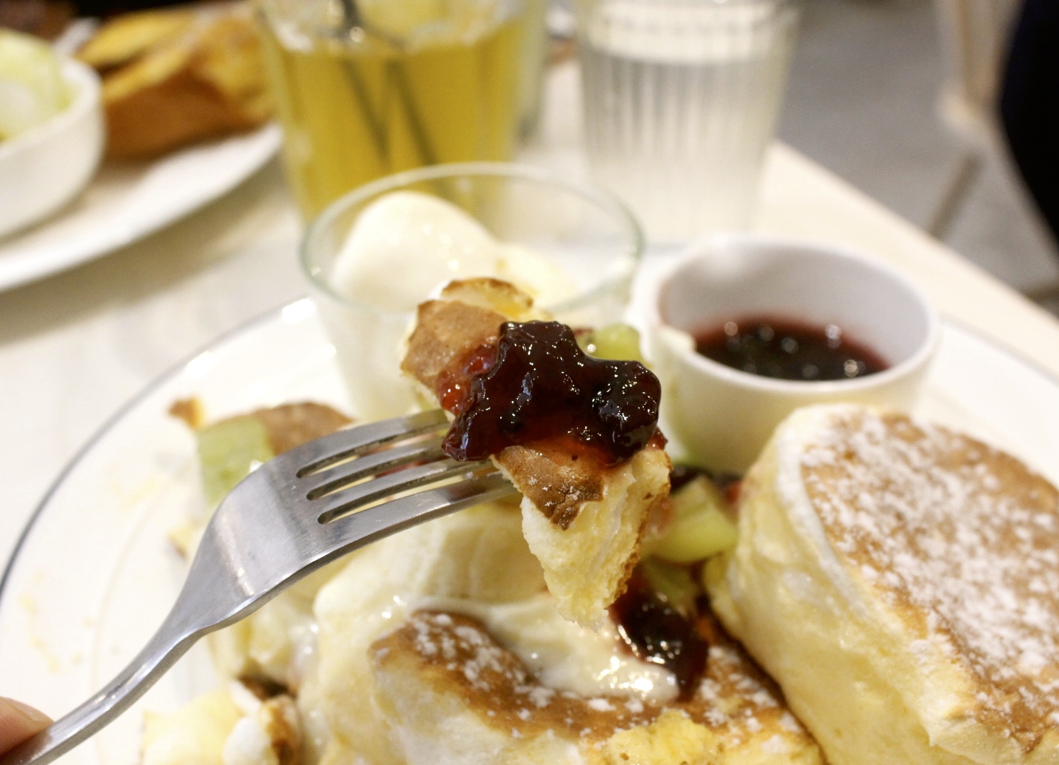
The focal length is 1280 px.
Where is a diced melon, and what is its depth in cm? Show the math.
Position in the image: (231, 454)
Edge pixels: (203, 491), (257, 418)
Span in pixels = sqrt((257 - 203)^2 + (491 - 418)^2) = 91 px
Actual span ≈ 1.9 cm
Depth = focal length * actual span / span in pixels = 1280 * 1.9 / 91 = 26.7 cm
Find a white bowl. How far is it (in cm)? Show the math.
Position in the image: (783, 292)
Edge pixels: (658, 366), (926, 302)
Span in pixels = sqrt((926 - 658)^2 + (366 - 302)^2) = 276 px
Actual span ≈ 6.4 cm
Depth = focal length * actual span / span in pixels = 1280 * 6.4 / 276 = 29.7 cm
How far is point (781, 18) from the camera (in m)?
0.369
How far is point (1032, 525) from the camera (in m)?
0.239
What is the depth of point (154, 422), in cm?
30.2
